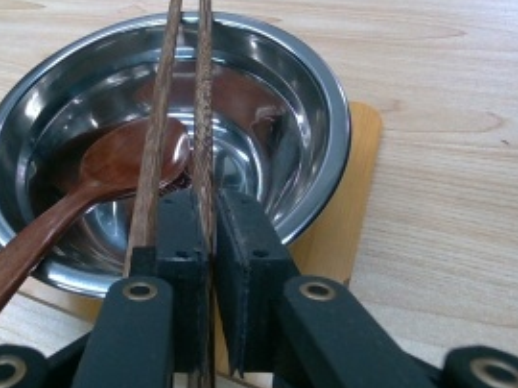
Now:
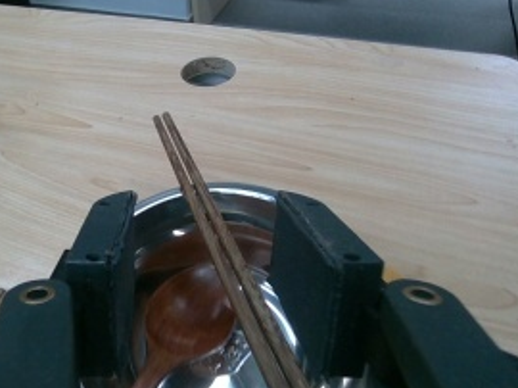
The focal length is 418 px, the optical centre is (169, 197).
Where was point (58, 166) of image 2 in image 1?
[8, 47]
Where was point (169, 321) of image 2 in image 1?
[108, 162]
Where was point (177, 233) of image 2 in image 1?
[121, 78]
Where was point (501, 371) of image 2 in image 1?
on the gripper
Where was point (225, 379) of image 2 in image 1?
hidden
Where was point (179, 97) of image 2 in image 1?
out of view
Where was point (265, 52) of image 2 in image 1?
out of view
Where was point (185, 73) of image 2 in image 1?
out of view
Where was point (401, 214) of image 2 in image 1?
[378, 53]
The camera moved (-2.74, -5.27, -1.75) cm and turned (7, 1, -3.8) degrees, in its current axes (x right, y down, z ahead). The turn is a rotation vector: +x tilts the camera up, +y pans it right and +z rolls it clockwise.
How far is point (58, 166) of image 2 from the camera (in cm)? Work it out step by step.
In image 1: (8, 47)
Lens distortion: small
Without the rotation = (8, 47) rotated by (-7, -1, 3.8) degrees = (14, 92)
Parallax in y = 92 - 166 = -74 px
Pixels from centre = 92 - 197 = -105 px
Depth = (focal length * move down - pixels from centre * move ahead) / parallax = (418 * (-5.27) - (-105) * (-1.75)) / (-74) = (-2202.86 - 183.75) / (-74) = -2386.61 / (-74) = 32.3 cm
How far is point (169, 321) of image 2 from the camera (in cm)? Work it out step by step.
In image 1: (108, 162)
Lens distortion: small
Without the rotation = (108, 162) rotated by (-7, -1, 3.8) degrees = (102, 209)
Parallax in y = 209 - 321 = -112 px
Pixels from centre = 209 - 197 = 12 px
Depth = (focal length * move down - pixels from centre * move ahead) / parallax = (418 * (-5.27) - 12 * (-1.75)) / (-112) = (-2202.86 - (-21)) / (-112) = -2181.86 / (-112) = 19.5 cm
